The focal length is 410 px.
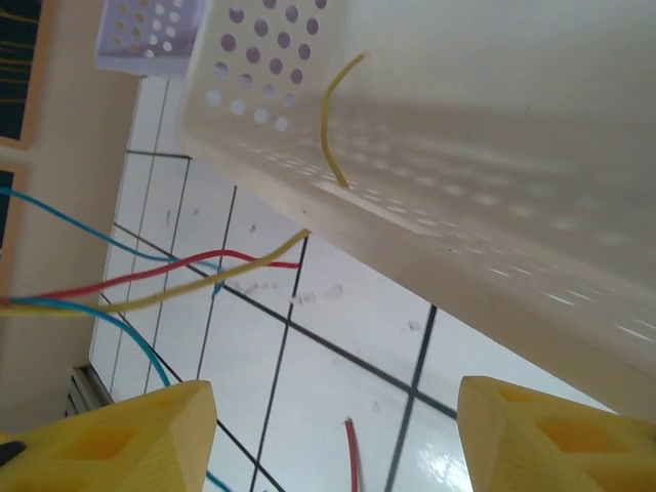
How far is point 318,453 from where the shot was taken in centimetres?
23.2

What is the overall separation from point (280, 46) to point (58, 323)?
0.577 metres

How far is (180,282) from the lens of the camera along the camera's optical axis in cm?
38.5

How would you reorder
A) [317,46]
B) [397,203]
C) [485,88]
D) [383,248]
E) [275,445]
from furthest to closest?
1. [275,445]
2. [317,46]
3. [397,203]
4. [485,88]
5. [383,248]

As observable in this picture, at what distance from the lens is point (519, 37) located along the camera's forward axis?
17.1 centimetres

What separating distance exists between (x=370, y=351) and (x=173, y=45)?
13.87 inches

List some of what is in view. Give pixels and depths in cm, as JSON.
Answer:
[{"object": "basket", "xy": [461, 154], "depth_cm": 18.6}]

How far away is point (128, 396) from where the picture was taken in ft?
1.475

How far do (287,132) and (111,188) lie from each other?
1.535ft

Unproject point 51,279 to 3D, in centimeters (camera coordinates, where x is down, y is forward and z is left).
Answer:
(4.2, 58.2, 40.1)

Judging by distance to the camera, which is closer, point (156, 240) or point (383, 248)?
point (383, 248)

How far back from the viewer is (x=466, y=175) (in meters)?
0.183

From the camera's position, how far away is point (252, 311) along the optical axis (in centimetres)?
29.4

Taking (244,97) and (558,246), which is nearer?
(558,246)

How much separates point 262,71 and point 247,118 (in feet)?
0.088

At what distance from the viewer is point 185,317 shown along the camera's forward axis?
37.0 centimetres

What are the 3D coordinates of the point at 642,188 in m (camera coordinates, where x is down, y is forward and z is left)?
(-0.021, 0.136, -0.107)

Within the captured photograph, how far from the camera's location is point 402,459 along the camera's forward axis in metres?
0.192
